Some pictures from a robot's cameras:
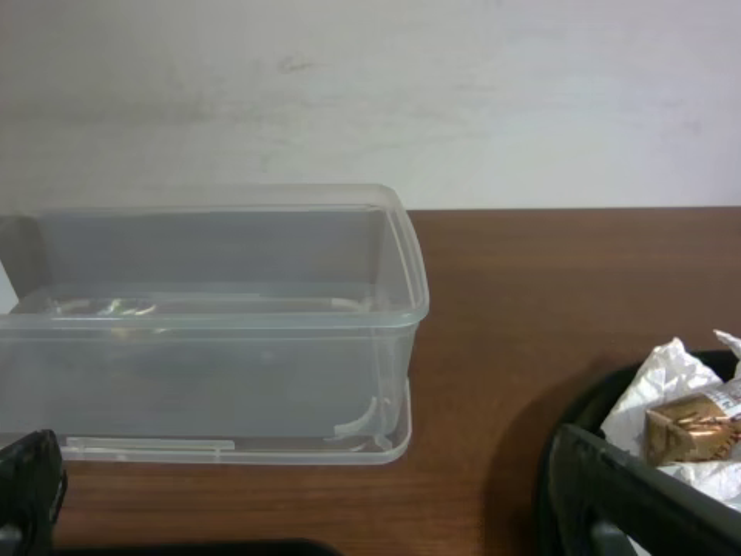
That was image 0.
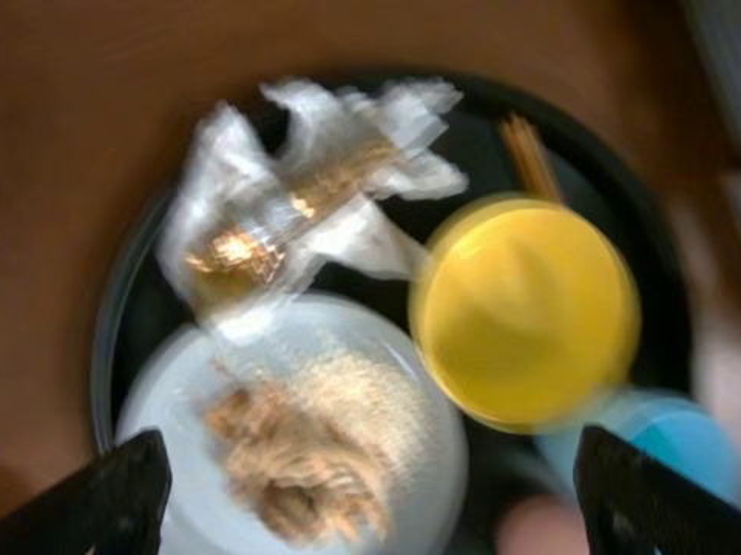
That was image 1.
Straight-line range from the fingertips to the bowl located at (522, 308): 24 centimeters.
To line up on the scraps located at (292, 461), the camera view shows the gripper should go down.
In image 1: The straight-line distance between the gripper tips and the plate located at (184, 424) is 22 centimeters.
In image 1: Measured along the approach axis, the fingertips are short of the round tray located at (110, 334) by 16 centimeters.
